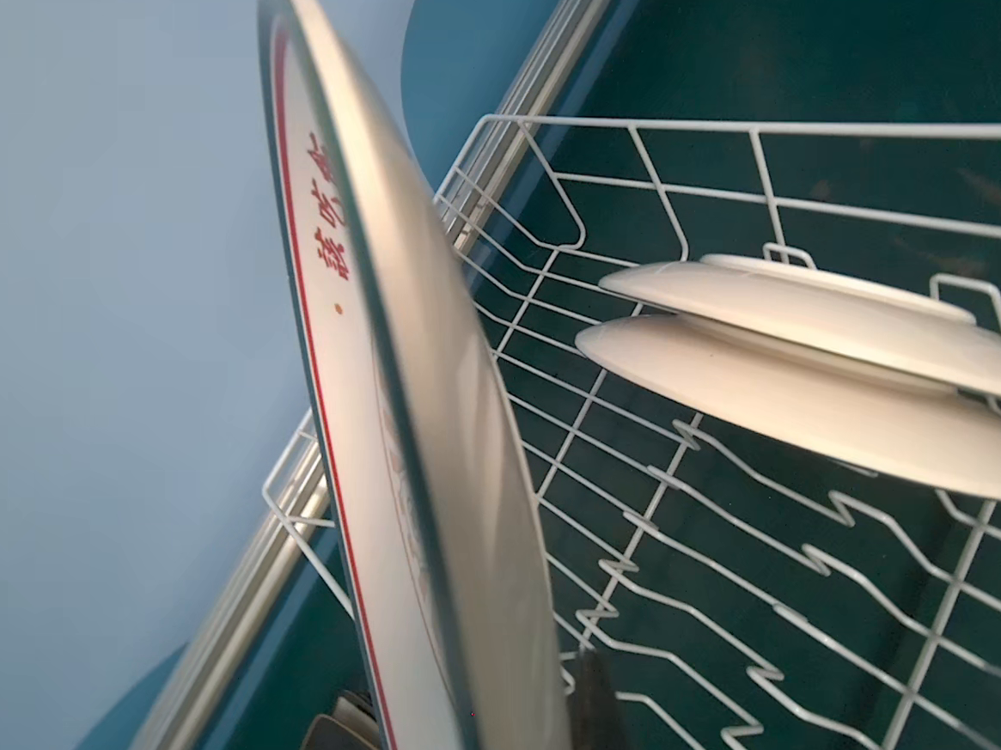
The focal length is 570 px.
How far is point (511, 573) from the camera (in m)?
0.06
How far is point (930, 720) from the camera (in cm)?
24.9
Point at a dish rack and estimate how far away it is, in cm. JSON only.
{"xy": [915, 657], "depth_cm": 26.5}
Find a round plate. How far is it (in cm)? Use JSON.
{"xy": [932, 439], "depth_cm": 15.2}
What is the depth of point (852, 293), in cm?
17.4
